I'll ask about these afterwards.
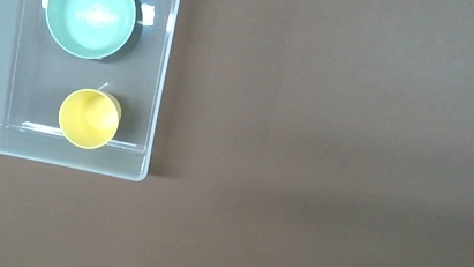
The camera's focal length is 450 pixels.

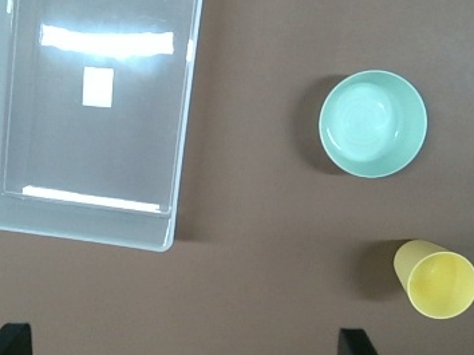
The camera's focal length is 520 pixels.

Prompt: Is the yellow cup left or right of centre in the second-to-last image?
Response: Left

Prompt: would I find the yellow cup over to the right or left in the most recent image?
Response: Right

